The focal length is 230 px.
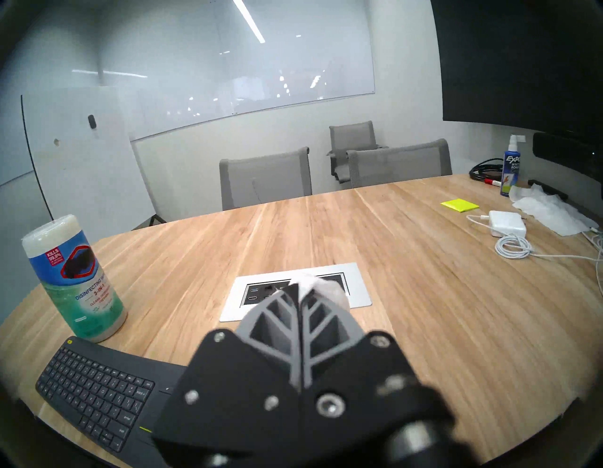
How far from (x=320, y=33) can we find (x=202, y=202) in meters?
2.247

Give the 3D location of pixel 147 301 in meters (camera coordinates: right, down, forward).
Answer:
(-0.310, 0.150, 0.436)

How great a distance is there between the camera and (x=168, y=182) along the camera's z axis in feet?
8.649

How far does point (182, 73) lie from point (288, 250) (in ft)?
8.632

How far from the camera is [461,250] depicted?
0.424 m

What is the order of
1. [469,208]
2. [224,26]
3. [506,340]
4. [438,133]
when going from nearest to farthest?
[506,340] → [469,208] → [438,133] → [224,26]

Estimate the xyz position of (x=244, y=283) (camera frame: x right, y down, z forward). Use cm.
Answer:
(-10.6, 11.0, 44.7)

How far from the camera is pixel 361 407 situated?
49 mm

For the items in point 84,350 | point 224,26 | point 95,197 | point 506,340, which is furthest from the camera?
point 224,26

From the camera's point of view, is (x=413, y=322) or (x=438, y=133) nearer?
(x=413, y=322)

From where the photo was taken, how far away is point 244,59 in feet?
6.966

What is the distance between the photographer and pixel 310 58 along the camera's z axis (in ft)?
6.921

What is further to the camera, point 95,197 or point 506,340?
point 95,197

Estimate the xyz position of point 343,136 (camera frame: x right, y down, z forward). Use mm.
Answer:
(461, -924, 2270)

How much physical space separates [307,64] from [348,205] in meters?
2.083

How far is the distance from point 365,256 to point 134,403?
443 millimetres

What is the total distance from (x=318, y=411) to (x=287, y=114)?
8.515 ft

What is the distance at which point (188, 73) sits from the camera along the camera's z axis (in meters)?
2.169

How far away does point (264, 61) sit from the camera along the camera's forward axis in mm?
2132

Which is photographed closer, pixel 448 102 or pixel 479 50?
pixel 479 50

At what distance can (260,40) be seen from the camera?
204.9 centimetres

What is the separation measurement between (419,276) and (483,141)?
3.165 ft

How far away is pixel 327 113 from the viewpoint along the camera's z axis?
231.6 cm
